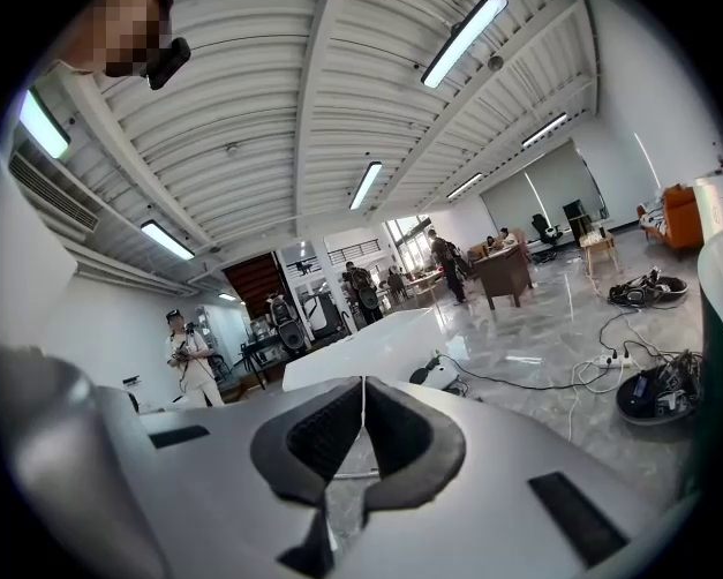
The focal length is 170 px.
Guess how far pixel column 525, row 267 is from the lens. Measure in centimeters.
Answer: The camera is separated from pixel column 525, row 267 by 212.1 centimeters.
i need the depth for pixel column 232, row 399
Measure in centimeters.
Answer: Along the camera's viewing axis, pixel column 232, row 399 is 253.1 centimeters out.
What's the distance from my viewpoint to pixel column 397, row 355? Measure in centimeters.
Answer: In camera coordinates, pixel column 397, row 355 has a depth of 135.5 centimeters.
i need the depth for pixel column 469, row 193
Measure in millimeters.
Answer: The estimated depth of pixel column 469, row 193 from the camera is 4363 millimeters.
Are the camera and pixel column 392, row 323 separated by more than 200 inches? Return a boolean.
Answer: false
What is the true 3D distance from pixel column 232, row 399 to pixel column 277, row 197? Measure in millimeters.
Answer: The estimated distance from pixel column 277, row 197 to pixel column 232, row 399 is 3739 millimeters.
